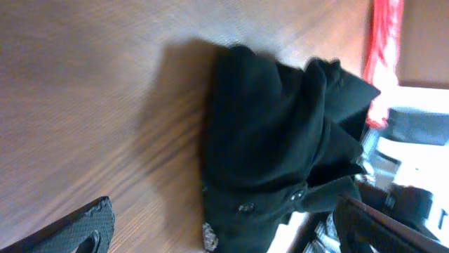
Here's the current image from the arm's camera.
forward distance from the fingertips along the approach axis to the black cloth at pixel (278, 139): 3 inches
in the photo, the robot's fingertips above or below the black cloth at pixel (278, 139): below
